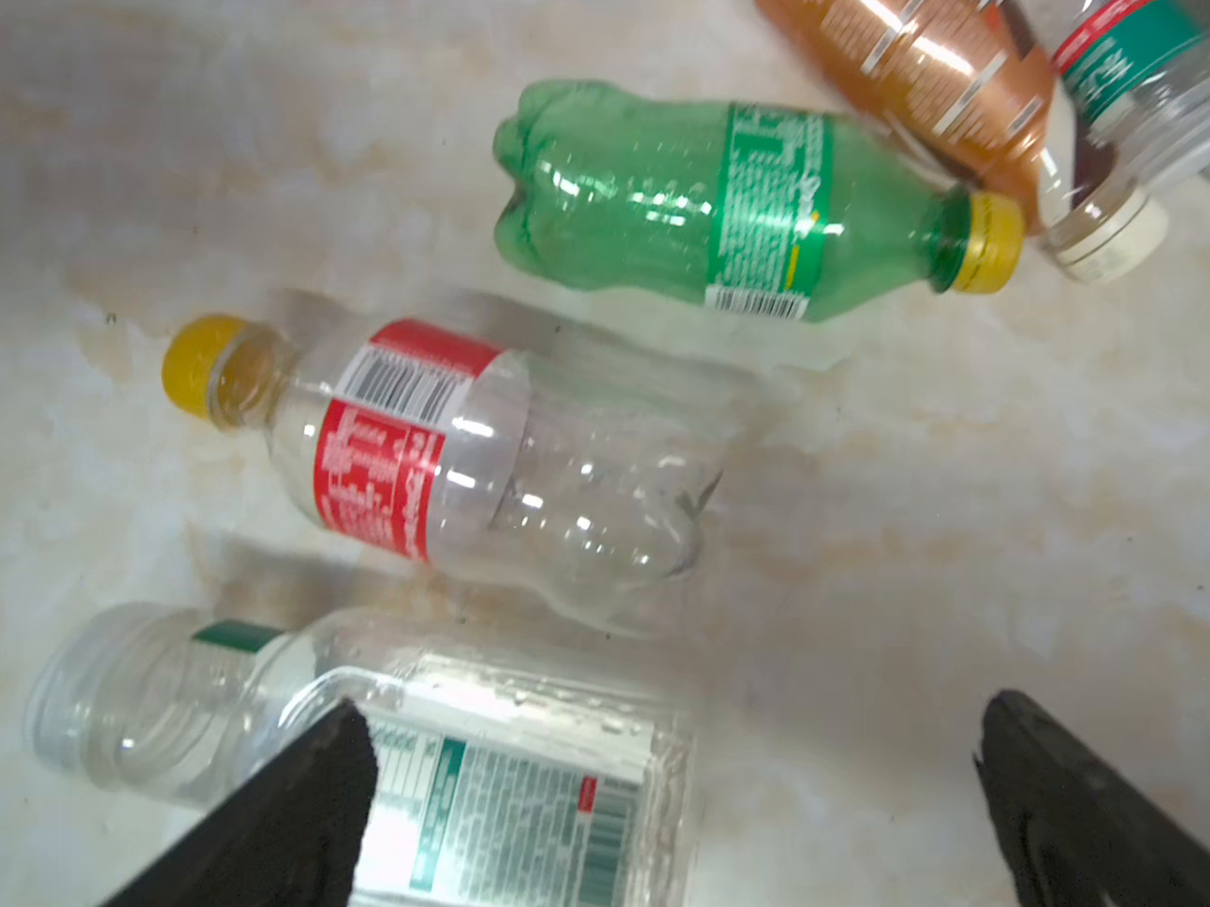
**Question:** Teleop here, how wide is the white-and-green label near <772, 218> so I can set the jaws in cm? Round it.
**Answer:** The white-and-green label near <772, 218> measures 3 centimetres across.

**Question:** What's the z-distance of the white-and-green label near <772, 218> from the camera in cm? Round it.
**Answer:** From the viewpoint of this photo, the white-and-green label near <772, 218> is 18 centimetres away.

